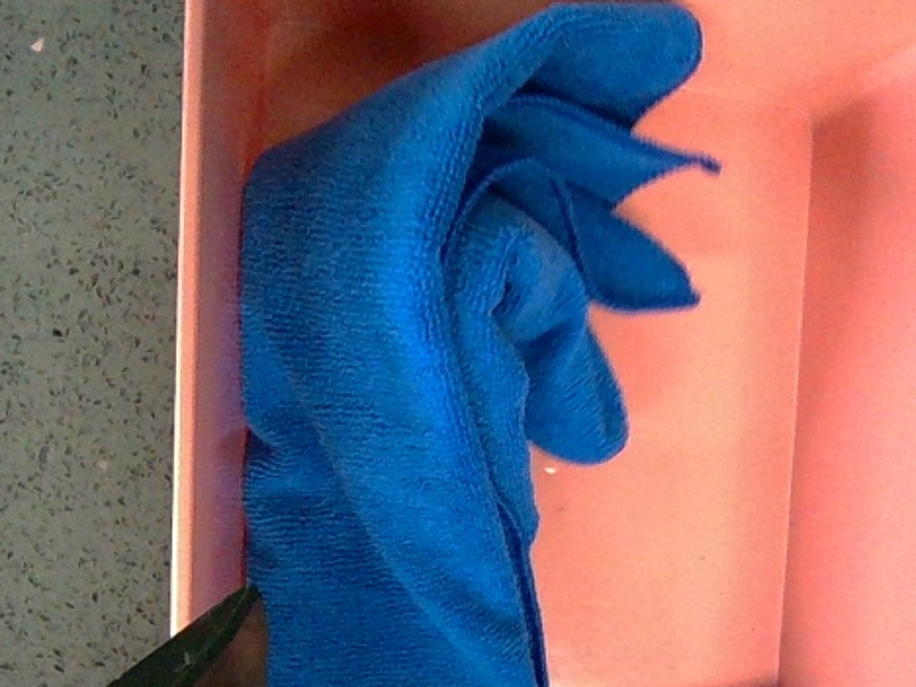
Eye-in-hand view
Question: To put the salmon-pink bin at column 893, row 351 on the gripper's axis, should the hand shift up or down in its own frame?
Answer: down

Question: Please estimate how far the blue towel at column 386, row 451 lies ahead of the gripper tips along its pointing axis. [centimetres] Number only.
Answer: 11.5

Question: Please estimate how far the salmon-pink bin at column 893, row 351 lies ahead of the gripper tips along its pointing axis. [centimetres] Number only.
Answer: 19.1

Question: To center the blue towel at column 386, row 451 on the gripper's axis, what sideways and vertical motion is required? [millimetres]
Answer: left by 47, then down by 45

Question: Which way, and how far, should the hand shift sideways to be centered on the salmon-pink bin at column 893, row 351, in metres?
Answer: right by 0.130

